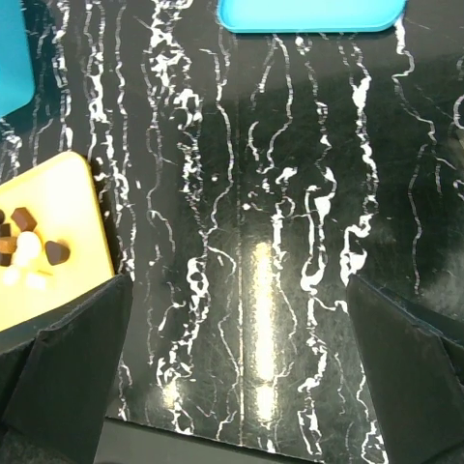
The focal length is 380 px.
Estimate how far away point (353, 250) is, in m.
0.36
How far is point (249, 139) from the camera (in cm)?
39.7
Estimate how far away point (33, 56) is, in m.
0.52
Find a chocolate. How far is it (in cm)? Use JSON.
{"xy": [24, 221], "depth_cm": 51.0}
